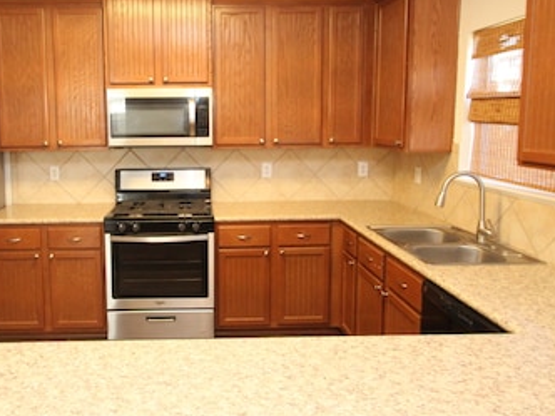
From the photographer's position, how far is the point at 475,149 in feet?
8.65

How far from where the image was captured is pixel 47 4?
8.44 ft

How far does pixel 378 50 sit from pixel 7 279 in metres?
3.04

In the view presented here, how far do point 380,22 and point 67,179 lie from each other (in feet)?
8.63

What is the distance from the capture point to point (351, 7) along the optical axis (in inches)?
116

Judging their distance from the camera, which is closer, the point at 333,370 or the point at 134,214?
the point at 333,370

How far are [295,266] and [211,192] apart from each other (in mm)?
864

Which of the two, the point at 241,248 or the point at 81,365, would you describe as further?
the point at 241,248

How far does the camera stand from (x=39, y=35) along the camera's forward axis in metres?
2.60

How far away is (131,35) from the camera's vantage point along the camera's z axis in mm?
2666

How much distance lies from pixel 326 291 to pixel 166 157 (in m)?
1.56

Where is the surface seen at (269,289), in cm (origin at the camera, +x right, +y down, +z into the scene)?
(-8, 56, 304)

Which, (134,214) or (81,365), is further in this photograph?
(134,214)

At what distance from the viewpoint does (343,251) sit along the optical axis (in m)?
3.03

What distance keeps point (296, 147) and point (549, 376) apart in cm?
227

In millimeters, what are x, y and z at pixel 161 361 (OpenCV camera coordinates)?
(-319, 402, 1120)

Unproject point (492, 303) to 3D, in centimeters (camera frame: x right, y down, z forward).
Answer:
(73, 32, 164)

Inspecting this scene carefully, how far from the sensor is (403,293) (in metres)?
2.20

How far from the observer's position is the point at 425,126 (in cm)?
271

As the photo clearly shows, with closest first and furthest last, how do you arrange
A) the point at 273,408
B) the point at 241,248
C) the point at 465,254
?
the point at 273,408 < the point at 465,254 < the point at 241,248

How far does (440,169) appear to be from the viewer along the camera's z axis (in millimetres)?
2914

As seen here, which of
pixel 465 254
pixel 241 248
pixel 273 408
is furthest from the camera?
pixel 241 248

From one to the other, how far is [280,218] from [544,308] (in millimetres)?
1614
